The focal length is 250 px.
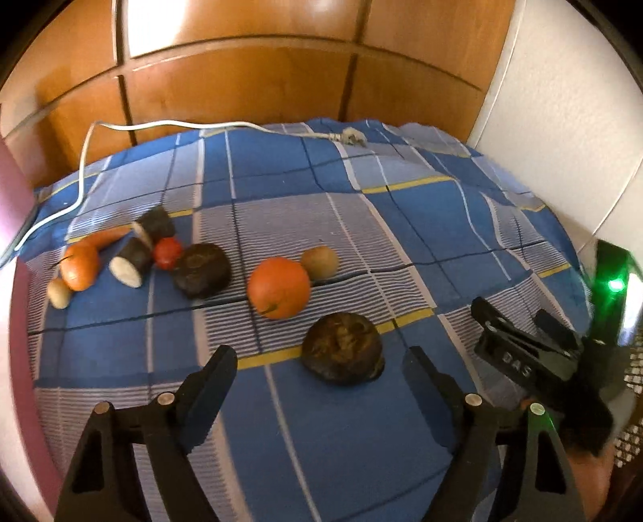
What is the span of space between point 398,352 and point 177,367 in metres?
0.147

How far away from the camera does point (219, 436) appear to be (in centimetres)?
11.1

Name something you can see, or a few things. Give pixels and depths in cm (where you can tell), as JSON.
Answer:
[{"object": "dark brown wrinkled fruit", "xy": [342, 347], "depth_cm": 13.0}, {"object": "small tan fruit", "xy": [320, 262], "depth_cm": 17.2}, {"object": "white cable", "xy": [160, 123]}, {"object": "blue checked cloth", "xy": [362, 225], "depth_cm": 22.9}, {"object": "carrot", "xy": [107, 238]}, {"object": "plug", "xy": [352, 137], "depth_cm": 31.0}]

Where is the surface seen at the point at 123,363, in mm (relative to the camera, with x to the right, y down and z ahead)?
(-134, 58, 121)

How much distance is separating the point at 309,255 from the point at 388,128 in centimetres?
39.7

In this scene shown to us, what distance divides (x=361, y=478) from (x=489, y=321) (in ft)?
0.462

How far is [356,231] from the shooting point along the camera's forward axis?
0.733 feet

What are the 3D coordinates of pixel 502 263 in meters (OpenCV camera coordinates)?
(0.216, -0.019, 0.234)

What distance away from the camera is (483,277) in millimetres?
216

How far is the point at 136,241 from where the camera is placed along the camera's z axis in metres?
0.147

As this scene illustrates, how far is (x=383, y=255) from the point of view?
0.689 feet

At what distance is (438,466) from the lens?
0.357ft

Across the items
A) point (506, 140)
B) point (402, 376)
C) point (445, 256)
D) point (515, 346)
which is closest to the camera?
point (515, 346)

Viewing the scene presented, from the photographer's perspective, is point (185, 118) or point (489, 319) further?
point (185, 118)

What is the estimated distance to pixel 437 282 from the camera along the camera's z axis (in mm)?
201

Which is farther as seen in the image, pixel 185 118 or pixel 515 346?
pixel 185 118

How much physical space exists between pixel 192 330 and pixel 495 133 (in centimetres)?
73.3

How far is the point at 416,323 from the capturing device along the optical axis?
0.174 meters
